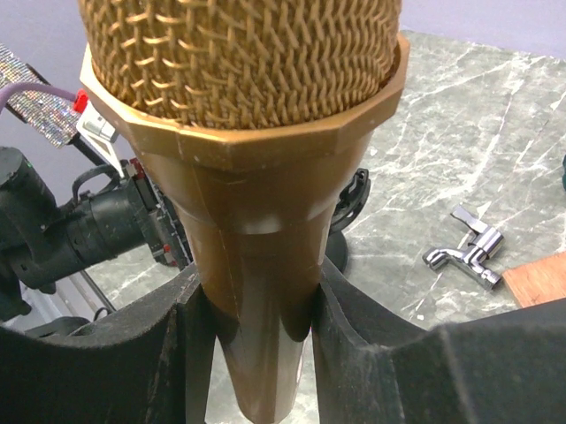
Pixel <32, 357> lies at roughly 41 millimeters from the camera.
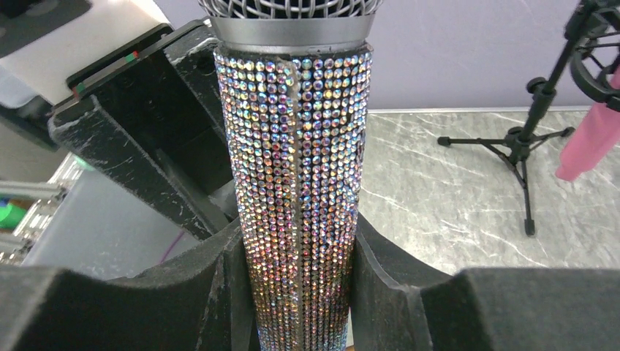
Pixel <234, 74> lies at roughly 68 millimeters from the camera.
